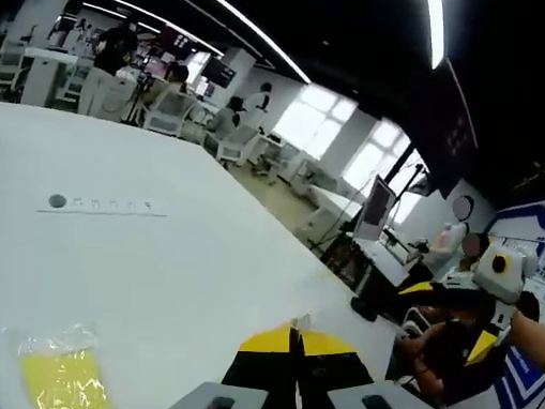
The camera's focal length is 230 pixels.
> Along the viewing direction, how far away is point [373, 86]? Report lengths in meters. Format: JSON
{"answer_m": 3.72}
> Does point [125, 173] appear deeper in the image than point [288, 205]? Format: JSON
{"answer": false}
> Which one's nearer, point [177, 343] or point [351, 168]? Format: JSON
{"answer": "point [177, 343]"}
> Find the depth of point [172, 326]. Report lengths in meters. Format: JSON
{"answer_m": 0.25}
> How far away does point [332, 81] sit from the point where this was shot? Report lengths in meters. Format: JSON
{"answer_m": 4.83}
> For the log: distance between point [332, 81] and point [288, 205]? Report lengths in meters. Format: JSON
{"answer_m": 3.30}
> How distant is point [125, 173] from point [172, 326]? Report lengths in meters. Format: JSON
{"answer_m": 0.42}
